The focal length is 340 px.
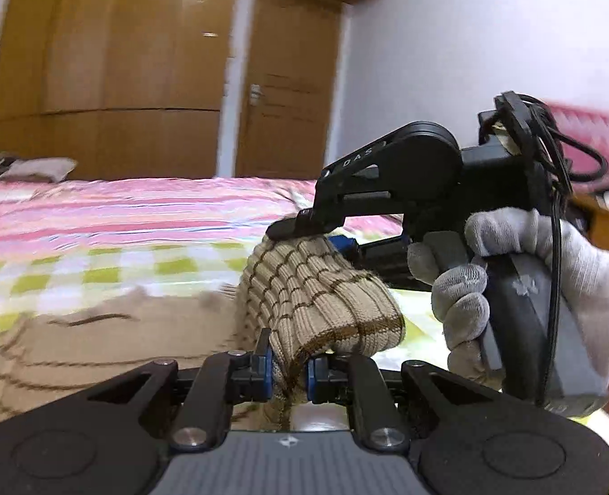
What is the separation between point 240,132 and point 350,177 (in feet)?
9.266

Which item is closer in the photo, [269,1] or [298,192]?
[298,192]

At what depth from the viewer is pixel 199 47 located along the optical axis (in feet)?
6.220

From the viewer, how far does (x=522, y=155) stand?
154mm

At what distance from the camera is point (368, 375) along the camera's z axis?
8.8cm

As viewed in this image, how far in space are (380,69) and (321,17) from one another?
2.710ft

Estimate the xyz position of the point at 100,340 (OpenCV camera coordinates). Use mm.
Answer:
(-198, 90, 276)

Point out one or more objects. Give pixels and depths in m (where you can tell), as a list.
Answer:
- wooden wardrobe (114,82): 1.711 m
- bed (60,217): 0.646 m
- sweater (321,298)
- green-and-white checked cover (176,262): 0.486 m

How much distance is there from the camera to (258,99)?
274.4cm

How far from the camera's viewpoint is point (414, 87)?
2.276 metres

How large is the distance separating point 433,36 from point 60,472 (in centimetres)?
274.6

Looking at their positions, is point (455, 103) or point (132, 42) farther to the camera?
point (455, 103)

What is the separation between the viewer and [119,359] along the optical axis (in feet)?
0.848

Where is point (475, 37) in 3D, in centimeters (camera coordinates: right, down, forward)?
(114.9, -139.8, 170.0)

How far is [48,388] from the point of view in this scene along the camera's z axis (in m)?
0.186

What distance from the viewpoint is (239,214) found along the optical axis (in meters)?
0.807

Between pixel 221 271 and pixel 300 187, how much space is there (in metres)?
0.785

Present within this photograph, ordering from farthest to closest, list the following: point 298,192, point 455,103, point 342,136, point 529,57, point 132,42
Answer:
point 342,136, point 455,103, point 132,42, point 529,57, point 298,192
